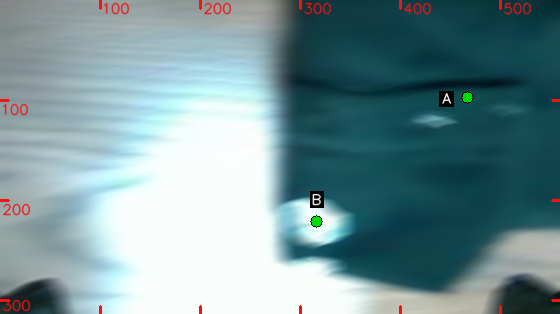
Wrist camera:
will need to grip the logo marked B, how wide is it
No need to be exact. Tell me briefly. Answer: About 1 inch.
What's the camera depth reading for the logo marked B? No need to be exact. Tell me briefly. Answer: 9 inches, roughly.
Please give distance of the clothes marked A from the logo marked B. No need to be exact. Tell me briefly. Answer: approx 3 inches
